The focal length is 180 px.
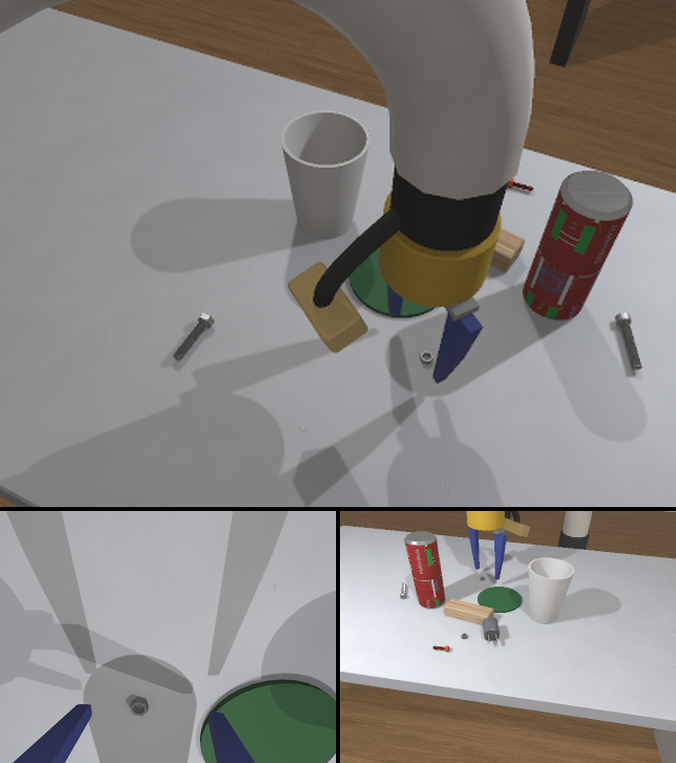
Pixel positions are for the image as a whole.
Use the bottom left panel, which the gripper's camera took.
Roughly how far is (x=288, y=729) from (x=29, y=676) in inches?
6.42

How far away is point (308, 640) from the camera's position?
98 millimetres

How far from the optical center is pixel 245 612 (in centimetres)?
9.3

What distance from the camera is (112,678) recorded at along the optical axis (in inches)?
4.24

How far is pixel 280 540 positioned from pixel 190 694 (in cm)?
9.2

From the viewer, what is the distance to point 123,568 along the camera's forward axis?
86mm

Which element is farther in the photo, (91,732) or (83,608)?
(91,732)

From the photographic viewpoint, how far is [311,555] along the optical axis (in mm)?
83

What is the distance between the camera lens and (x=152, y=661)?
103mm

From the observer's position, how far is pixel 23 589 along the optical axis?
90mm

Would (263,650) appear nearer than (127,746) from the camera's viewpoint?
Yes

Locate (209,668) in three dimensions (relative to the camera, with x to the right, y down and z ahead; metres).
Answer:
(0.024, 0.018, 0.104)

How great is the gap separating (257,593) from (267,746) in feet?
0.332

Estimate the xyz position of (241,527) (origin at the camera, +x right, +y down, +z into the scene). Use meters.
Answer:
(0.032, -0.048, 0.079)

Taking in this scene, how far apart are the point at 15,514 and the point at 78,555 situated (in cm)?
3.0

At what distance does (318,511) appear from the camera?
7.7cm

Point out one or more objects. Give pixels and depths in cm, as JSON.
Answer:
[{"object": "nut", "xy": [138, 709], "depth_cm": 11.3}, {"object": "coaster", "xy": [279, 722], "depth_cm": 11.3}]

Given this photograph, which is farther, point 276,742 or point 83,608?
point 276,742
